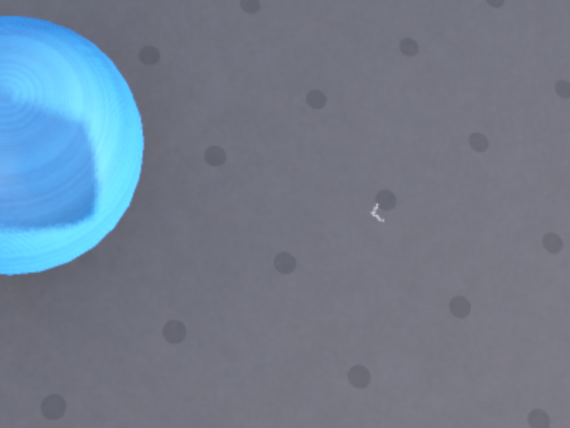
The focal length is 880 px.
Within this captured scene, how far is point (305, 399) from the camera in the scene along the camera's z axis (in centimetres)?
21.1

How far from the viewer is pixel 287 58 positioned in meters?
0.235

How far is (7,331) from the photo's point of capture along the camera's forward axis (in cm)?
20.0

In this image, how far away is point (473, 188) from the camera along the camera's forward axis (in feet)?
0.775

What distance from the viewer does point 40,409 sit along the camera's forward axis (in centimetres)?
19.7

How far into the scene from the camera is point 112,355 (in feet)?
0.668

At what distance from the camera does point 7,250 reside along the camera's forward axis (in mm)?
167

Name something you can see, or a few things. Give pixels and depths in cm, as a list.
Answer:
- ball (10,145): 15.7 cm

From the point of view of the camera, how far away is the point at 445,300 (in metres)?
0.226
